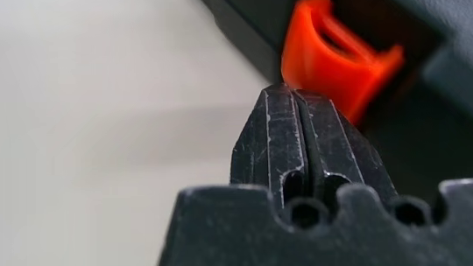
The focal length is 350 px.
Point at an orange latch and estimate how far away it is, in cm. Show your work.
Location: (336, 58)
Endpoints: (289, 23), (380, 92)
Size in pixels = sqrt((380 - 289)**2 + (92 - 23)**2) = 114 px
Real size ~ 3.0 cm
Distance from the camera = focal length * real size / size in pixels = 350 * 3.0 / 114 = 9.2 cm
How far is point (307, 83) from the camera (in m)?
0.09
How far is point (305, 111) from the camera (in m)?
0.08
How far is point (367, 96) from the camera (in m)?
0.09
